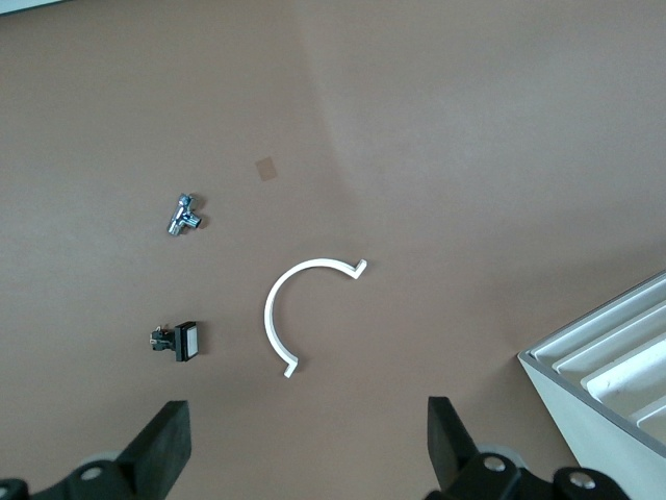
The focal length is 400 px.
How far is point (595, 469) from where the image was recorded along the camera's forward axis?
0.527 m

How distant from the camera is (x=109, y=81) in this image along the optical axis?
558 mm

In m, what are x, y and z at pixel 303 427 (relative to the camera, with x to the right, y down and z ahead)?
(-0.049, 0.258, 0.600)

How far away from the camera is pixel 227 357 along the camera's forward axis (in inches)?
23.24

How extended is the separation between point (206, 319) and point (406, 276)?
0.297 meters

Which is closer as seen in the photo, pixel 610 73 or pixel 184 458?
pixel 184 458

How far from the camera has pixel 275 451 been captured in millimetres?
602

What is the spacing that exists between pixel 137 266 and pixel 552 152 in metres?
0.620

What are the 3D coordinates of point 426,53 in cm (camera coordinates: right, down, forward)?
(12.7, -28.4, 56.6)

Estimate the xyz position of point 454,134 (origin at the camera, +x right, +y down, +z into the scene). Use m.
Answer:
(0.169, -0.171, 0.575)

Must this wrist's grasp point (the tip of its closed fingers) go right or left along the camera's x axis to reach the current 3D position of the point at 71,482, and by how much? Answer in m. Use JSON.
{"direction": "left", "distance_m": 0.056}

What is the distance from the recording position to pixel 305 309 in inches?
23.16

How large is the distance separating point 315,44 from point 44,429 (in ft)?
2.247

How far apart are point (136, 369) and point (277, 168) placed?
14.13 inches

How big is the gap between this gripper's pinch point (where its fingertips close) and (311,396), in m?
0.459

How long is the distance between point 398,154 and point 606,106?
31.0 centimetres

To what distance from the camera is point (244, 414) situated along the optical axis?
597mm

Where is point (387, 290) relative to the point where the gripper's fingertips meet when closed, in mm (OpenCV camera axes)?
(85, -11, 425)

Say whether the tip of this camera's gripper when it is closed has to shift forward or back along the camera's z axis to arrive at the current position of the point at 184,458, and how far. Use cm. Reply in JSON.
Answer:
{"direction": "back", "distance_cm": 2.1}

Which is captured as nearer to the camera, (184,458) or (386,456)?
(184,458)

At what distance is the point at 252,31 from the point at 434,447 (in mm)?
583

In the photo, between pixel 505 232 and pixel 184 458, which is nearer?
pixel 184 458

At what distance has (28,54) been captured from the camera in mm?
553

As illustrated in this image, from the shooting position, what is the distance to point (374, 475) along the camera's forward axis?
0.608 metres

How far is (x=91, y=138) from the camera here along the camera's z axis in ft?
1.847
